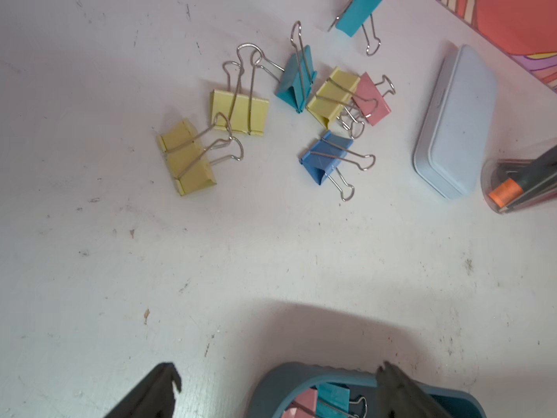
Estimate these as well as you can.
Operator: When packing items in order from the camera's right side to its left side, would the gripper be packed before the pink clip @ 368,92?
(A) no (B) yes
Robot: A
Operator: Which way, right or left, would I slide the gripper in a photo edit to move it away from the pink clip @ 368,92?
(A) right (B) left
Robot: B
